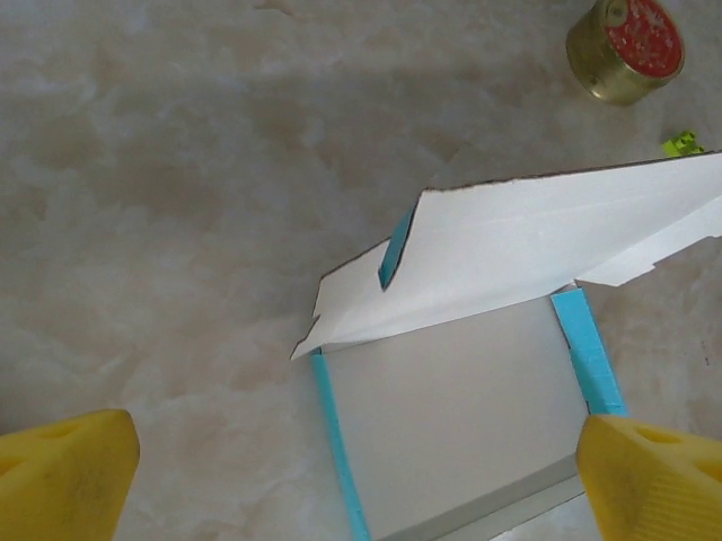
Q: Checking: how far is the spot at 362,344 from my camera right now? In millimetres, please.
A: 289 millimetres
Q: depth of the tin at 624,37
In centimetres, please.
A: 38.5 centimetres
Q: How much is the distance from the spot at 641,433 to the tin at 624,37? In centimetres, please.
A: 42.8 centimetres
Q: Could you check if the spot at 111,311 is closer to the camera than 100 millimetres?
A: no
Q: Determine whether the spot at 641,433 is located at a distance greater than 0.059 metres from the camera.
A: yes
